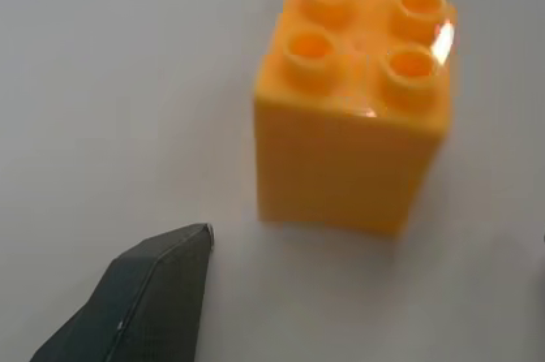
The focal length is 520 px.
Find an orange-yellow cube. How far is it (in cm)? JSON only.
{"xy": [353, 117], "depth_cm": 7.9}
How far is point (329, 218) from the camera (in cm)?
10.1
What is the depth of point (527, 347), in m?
0.095
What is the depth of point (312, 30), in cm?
7.8
